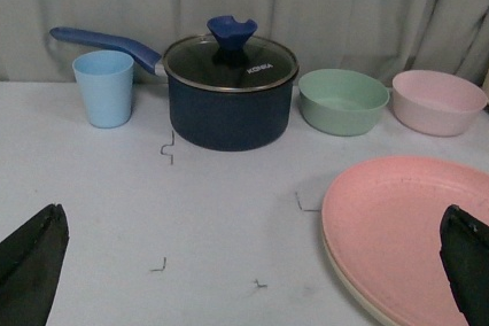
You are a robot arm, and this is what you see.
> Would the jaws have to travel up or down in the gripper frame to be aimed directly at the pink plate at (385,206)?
down
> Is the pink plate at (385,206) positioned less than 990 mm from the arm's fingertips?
yes
